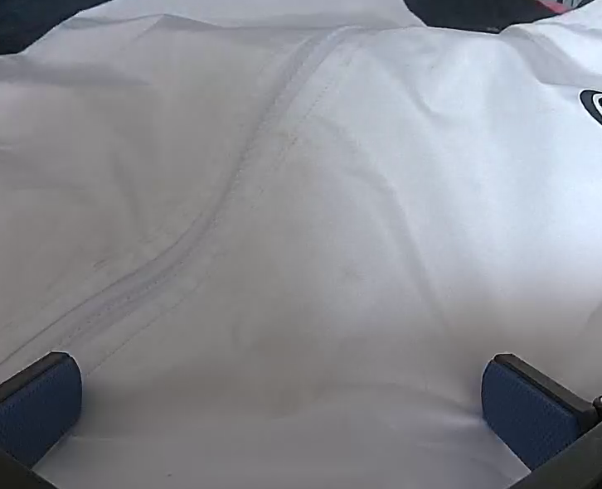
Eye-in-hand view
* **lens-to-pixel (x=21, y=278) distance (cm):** 16.7
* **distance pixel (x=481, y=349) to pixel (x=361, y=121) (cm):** 7.6
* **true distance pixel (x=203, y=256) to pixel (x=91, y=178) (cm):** 5.7
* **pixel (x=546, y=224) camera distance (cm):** 14.5
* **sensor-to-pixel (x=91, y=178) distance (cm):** 20.0
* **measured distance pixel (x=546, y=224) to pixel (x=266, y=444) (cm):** 8.4
